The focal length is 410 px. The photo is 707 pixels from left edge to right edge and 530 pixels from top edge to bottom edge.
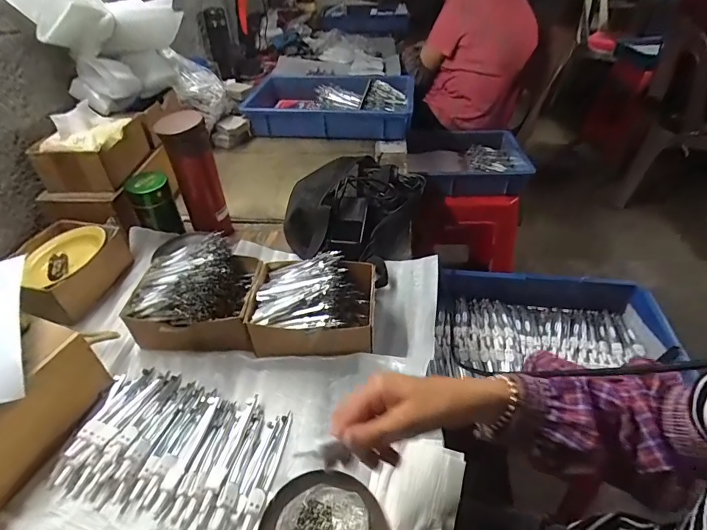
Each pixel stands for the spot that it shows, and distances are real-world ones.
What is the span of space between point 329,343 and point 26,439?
1.066 feet

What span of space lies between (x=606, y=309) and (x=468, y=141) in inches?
26.98

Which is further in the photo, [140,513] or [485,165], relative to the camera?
[485,165]

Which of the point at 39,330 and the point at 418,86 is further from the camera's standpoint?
the point at 418,86

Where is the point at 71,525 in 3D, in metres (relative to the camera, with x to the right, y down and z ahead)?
(-0.270, 0.250, 0.391)

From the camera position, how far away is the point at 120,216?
66.7 centimetres

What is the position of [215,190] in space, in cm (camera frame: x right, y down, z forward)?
(-23.5, -12.7, 69.7)

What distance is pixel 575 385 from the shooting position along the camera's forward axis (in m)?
0.351

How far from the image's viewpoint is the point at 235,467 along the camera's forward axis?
42.3cm

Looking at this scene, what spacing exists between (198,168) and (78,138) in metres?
0.183

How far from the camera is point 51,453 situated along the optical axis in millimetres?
440

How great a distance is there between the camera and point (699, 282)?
1.671 meters

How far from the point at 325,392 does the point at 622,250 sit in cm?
161.8

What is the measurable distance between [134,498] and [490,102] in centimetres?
141.8

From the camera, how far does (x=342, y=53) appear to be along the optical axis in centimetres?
144.2

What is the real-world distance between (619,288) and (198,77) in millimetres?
984

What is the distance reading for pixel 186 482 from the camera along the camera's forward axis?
403 millimetres

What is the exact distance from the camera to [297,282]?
531mm

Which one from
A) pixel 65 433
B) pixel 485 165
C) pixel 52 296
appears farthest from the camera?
pixel 485 165

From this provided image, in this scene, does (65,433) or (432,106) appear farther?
(432,106)

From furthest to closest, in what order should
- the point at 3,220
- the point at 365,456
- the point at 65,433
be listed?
the point at 3,220 → the point at 65,433 → the point at 365,456

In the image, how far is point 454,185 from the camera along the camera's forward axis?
1.057 meters

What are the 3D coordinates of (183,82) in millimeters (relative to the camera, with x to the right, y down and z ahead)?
(-378, -407, 907)
